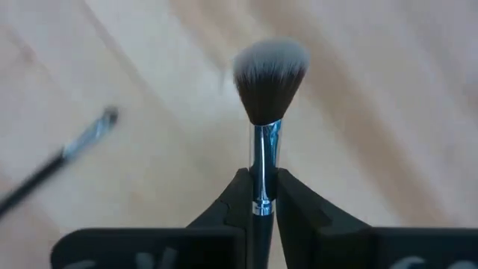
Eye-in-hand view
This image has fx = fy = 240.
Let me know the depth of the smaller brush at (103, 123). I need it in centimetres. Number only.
15.5
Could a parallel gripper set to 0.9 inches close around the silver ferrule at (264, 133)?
yes
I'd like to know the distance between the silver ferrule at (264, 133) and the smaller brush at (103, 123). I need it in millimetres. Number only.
114
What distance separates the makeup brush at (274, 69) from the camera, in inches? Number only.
3.6
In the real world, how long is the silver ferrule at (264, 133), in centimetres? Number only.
3.6
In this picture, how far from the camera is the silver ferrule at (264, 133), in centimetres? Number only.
9.7
